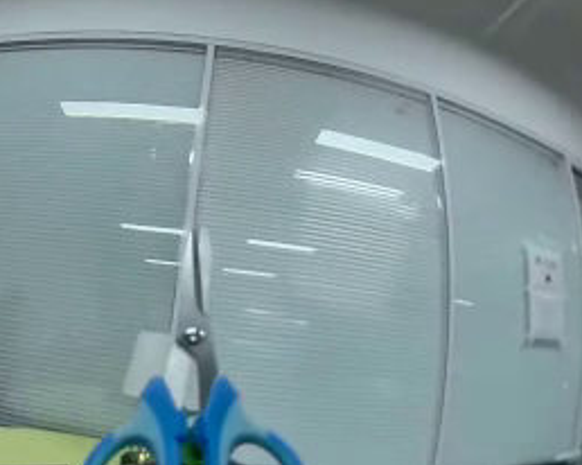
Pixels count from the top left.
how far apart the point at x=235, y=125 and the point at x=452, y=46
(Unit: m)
1.57 m
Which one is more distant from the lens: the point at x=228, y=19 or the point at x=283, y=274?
The point at x=228, y=19
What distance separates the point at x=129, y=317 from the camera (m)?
1.03 m
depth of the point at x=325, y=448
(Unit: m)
1.12 m
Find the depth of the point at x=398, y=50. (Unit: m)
1.88 m
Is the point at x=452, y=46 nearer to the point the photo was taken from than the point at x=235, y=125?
No
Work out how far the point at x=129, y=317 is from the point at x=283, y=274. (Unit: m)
0.58 m
